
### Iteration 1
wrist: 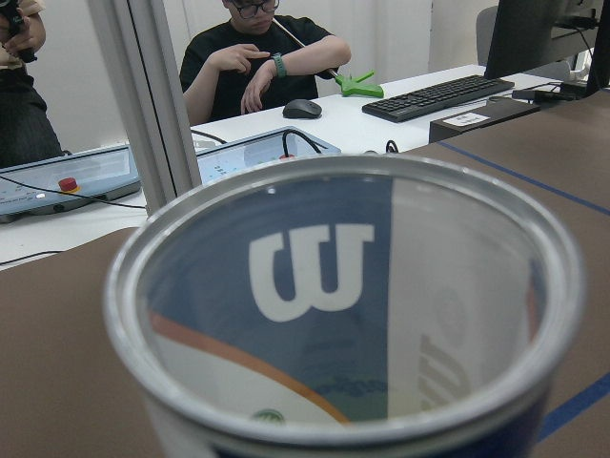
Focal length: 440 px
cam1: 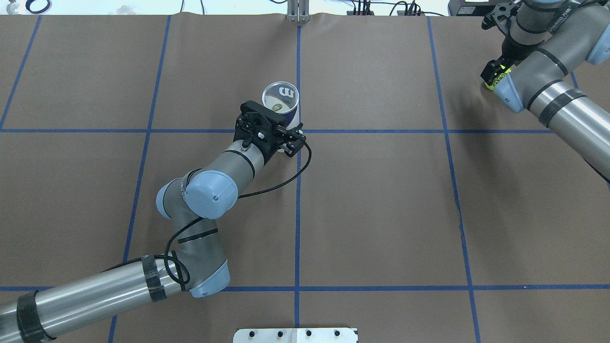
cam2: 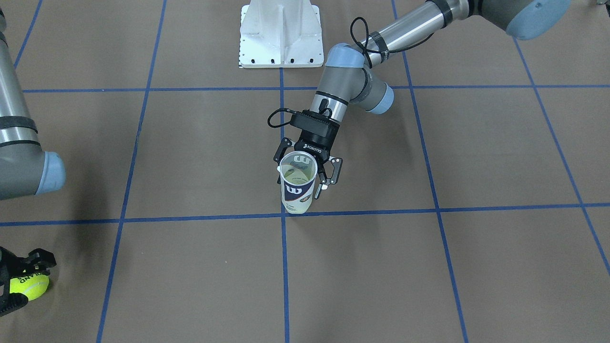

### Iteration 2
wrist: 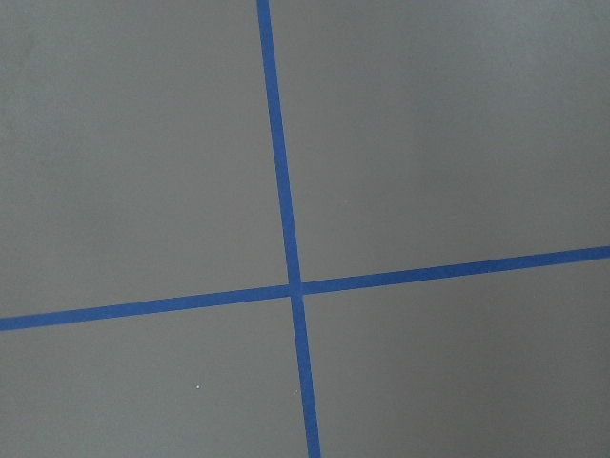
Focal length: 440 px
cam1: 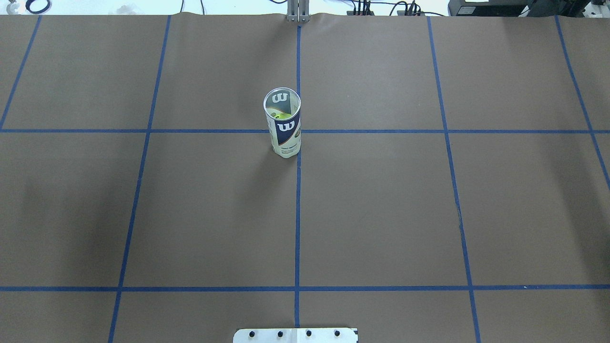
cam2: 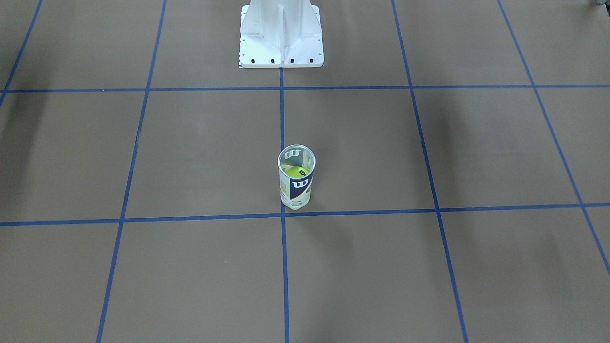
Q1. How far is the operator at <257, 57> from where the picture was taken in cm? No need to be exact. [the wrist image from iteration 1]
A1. The camera is 133 cm from the operator at <257, 57>.

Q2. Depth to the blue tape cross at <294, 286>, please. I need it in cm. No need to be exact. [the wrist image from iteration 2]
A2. Somewhere near 36 cm.

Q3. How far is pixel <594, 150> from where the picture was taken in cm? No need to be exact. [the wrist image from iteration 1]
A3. Its depth is about 61 cm.

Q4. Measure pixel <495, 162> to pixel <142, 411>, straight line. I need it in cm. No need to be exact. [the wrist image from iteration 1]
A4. About 52 cm apart.

